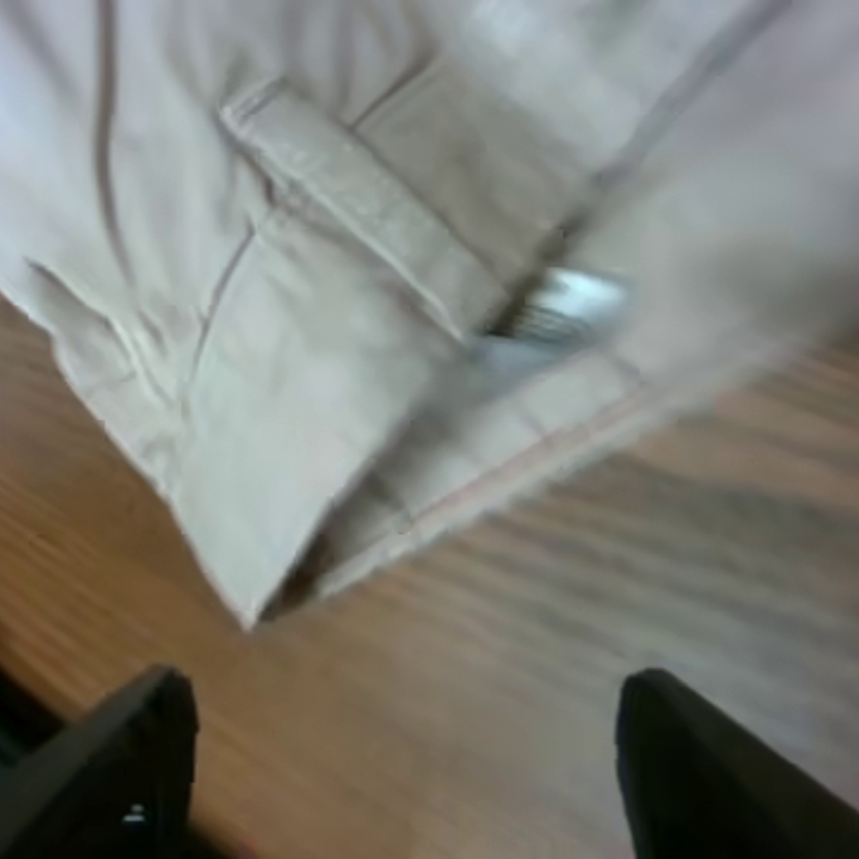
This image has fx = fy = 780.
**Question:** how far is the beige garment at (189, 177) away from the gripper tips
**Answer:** 15.8 centimeters

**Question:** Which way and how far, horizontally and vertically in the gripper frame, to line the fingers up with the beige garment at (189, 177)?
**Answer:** left: 5.7 centimeters; up: 4.6 centimeters

